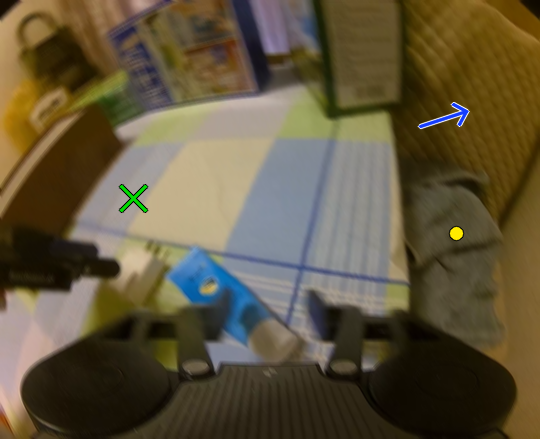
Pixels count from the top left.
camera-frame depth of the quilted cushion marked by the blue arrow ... 0.347 m.
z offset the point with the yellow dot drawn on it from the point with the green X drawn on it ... 0.064 m.
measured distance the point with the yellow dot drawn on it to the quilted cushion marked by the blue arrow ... 0.252 m.
